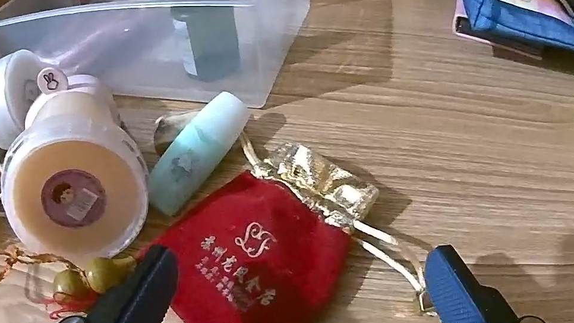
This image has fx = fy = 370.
If you cut the photo vertically between the gold pouch at (x=318, y=179) and the teal tube at (x=195, y=159), would the teal tube at (x=195, y=159) be on the left-hand piece?
[a] no
[b] yes
b
Should I advise someone starting from the round cream jar at (x=73, y=194) to search to the left in the image for the dark spray bottle at (x=204, y=22)?
[a] no
[b] yes
a
Scanning upward from the bottom edge of the image, which of the teal tube at (x=195, y=159) or the red velvet pouch at (x=255, y=271) do you hit last?
[a] the red velvet pouch
[b] the teal tube
b
Starting at the red velvet pouch at (x=255, y=271) in the picture, which direction, right or left, leads horizontally to the round cream jar at (x=73, y=194)?
[a] right
[b] left
b
If y increases upward from the bottom of the image, is the y of the teal tube at (x=195, y=159) minus the y of the red velvet pouch at (x=255, y=271) positive or negative?
[a] positive
[b] negative
a
Would turning the camera right reduce the error in centring the teal tube at (x=195, y=159)?
[a] yes
[b] no
b
